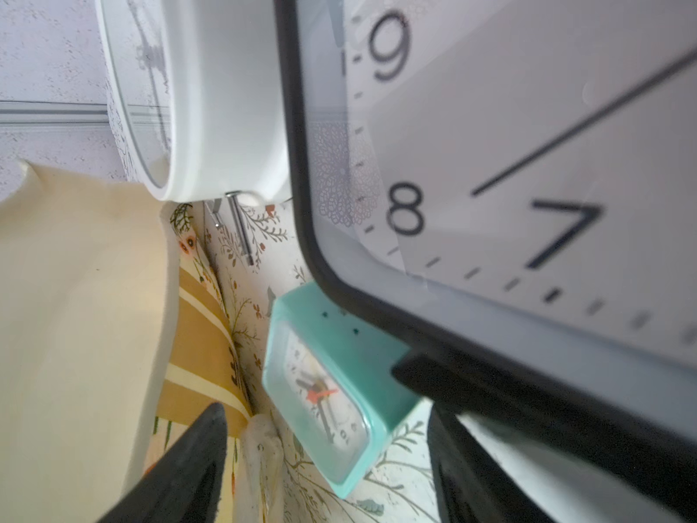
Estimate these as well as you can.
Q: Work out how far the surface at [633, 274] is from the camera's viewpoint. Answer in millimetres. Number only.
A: 40
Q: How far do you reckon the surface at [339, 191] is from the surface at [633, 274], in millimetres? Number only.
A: 50
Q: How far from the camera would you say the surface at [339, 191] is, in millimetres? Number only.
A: 68
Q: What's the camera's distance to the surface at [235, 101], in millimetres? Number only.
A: 88
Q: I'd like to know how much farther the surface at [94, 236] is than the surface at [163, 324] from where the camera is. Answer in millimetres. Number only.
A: 33
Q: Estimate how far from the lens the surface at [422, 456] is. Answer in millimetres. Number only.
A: 123
